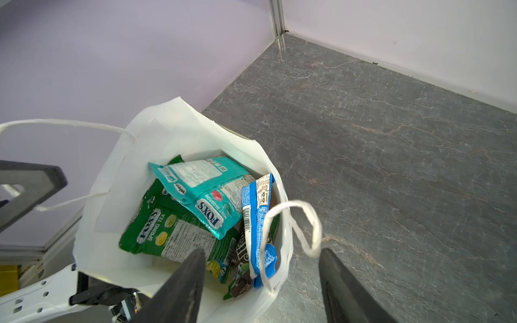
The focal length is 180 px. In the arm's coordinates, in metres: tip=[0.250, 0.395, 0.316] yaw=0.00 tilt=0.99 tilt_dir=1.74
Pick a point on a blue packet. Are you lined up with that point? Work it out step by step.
Blue packet: at (256, 213)
Spot straight below the gripper: (283, 262)
Offset right in the image ≈ -0.031 m
Offset up in the image ≈ 0.047 m
Image right, in the arm's axes = (cos(yaw), sin(yaw)) = (cos(0.00), sin(0.00)) = (1.000, 0.000)
Image up, in the arm's axes = (-sin(yaw), cos(yaw)) = (0.000, 1.000)
Move = offset right × image right + offset up × image up = -0.031 × (1.000, 0.000) + 0.047 × (0.000, 1.000) = (-0.031, 0.047) m
Target = tip + move = (0.250, 0.395) + (-0.031, 0.047) = (0.219, 0.442) m
Distance to move = √((-0.031)² + 0.047²) = 0.056 m
Lined up (within 0.02 m)? 0.056 ≥ 0.02, so no
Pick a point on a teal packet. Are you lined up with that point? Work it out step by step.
Teal packet: at (201, 185)
Spot straight below the gripper: (283, 262)
Offset right in the image ≈ -0.102 m
Offset up in the image ≈ 0.080 m
Image right, in the arm's axes = (cos(yaw), sin(yaw)) = (cos(0.00), sin(0.00)) = (1.000, 0.000)
Image up, in the arm's axes = (-sin(yaw), cos(yaw)) = (0.000, 1.000)
Move = offset right × image right + offset up × image up = -0.102 × (1.000, 0.000) + 0.080 × (0.000, 1.000) = (-0.102, 0.080) m
Target = tip + move = (0.250, 0.395) + (-0.102, 0.080) = (0.148, 0.475) m
Distance to move = √((-0.102)² + 0.080²) = 0.130 m
Lined up (within 0.02 m)? 0.130 ≥ 0.02, so no
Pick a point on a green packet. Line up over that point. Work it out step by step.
Green packet: at (156, 229)
Spot straight below the gripper: (283, 262)
Offset right in the image ≈ -0.165 m
Offset up in the image ≈ 0.033 m
Image right, in the arm's axes = (cos(yaw), sin(yaw)) = (cos(0.00), sin(0.00)) = (1.000, 0.000)
Image up, in the arm's axes = (-sin(yaw), cos(yaw)) = (0.000, 1.000)
Move = offset right × image right + offset up × image up = -0.165 × (1.000, 0.000) + 0.033 × (0.000, 1.000) = (-0.165, 0.033) m
Target = tip + move = (0.250, 0.395) + (-0.165, 0.033) = (0.085, 0.428) m
Distance to move = √((-0.165)² + 0.033²) = 0.168 m
Lined up to begin with (within 0.02 m)? 0.168 ≥ 0.02, so no
